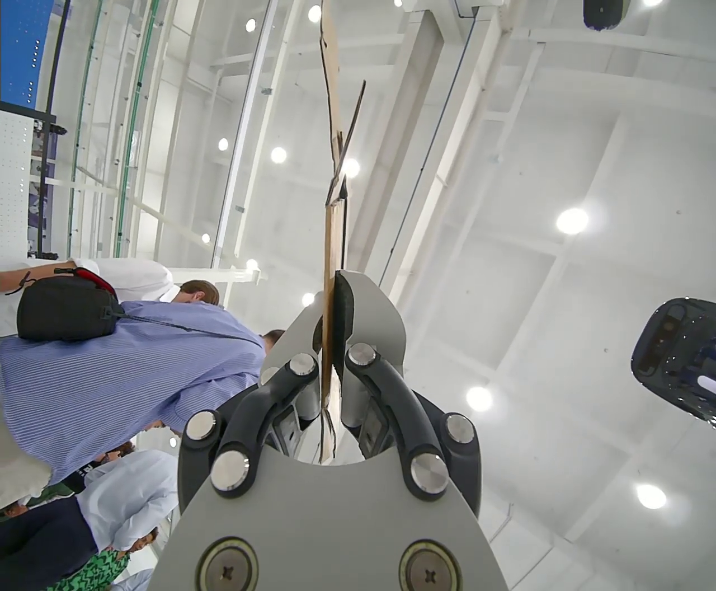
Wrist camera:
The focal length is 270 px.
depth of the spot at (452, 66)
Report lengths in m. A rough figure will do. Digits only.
3.0
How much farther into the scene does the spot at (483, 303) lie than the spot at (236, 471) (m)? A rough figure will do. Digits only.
3.3
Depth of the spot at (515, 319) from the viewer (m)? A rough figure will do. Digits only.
3.2
